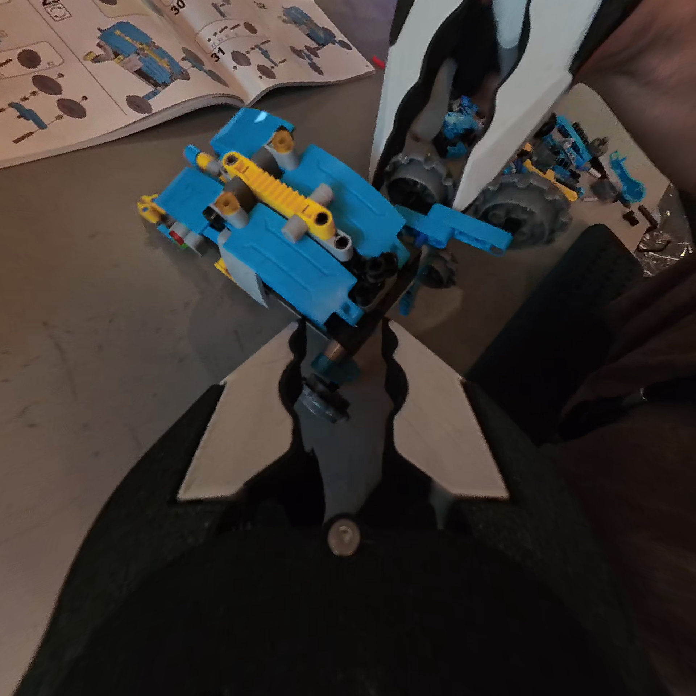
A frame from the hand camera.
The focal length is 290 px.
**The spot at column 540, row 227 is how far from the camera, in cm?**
12.2

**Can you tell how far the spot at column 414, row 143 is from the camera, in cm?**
32.0

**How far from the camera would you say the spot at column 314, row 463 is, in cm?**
18.2

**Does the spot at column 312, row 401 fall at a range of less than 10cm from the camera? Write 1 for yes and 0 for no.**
0

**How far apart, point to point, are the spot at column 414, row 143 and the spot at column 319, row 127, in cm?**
11.1

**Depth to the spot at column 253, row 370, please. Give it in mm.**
98

